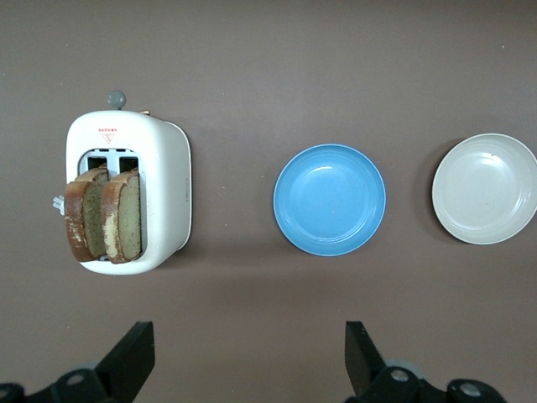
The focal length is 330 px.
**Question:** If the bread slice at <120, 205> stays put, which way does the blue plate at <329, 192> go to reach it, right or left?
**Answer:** Left.

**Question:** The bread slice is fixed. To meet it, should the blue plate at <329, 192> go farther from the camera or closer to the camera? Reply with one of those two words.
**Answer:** Closer.

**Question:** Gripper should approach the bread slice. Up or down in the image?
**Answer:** Up.

